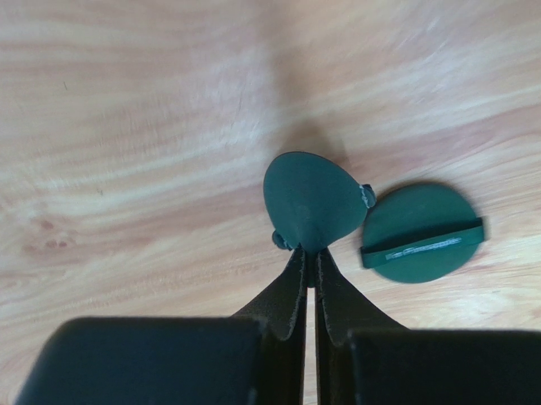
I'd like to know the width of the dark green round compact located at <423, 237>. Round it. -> 5 cm
